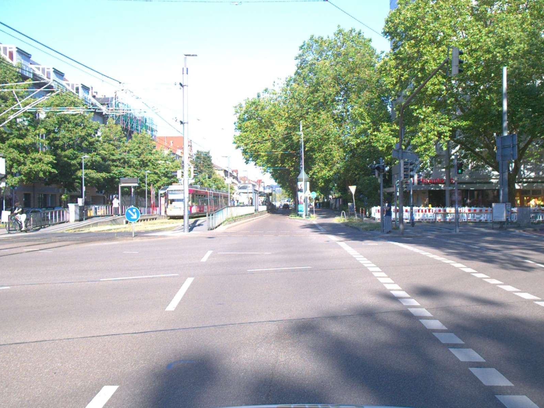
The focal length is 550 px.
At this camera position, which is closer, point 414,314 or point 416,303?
point 414,314

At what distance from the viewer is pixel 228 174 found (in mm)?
40402

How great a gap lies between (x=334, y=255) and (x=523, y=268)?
15.0ft

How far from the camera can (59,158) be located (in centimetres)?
5933

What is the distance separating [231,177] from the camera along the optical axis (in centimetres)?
4043

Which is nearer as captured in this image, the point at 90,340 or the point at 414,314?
the point at 90,340

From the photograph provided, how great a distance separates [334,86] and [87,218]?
35.5 metres

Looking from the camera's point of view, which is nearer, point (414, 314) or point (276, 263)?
point (414, 314)

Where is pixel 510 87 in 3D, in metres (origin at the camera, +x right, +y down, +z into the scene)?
(15.38, -7.19, 34.91)

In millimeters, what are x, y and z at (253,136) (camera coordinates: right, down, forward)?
(-2710, -9281, 79774)

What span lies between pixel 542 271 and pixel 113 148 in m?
71.4

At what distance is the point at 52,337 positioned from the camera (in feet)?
19.9

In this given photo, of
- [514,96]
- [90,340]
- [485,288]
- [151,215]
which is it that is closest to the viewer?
[90,340]

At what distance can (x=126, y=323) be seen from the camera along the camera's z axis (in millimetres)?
6713

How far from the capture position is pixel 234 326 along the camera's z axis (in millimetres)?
6628

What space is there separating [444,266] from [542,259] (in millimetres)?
2943

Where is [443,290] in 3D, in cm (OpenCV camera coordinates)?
(286, 137, 906)

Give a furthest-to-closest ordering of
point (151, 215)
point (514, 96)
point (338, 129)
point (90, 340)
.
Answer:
point (338, 129) → point (151, 215) → point (514, 96) → point (90, 340)

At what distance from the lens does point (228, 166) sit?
4041cm

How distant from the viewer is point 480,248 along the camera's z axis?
15873mm

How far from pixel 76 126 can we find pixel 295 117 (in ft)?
87.5

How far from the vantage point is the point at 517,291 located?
8919mm

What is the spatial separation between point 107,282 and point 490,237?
51.8ft
